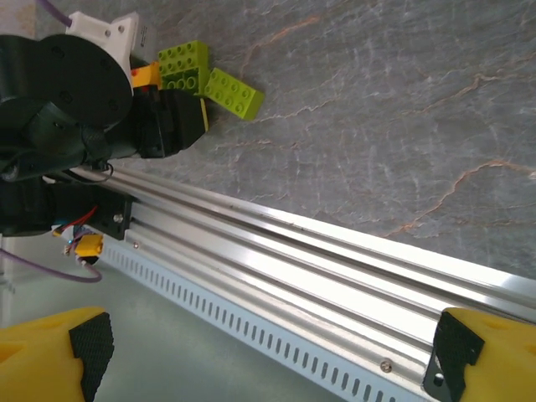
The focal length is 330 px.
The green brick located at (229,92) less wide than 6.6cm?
yes
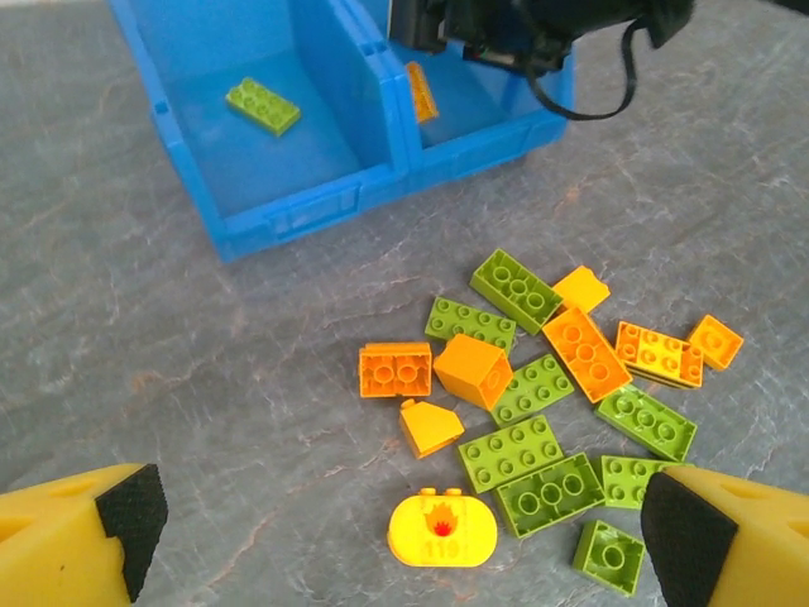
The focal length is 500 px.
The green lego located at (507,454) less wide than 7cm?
yes
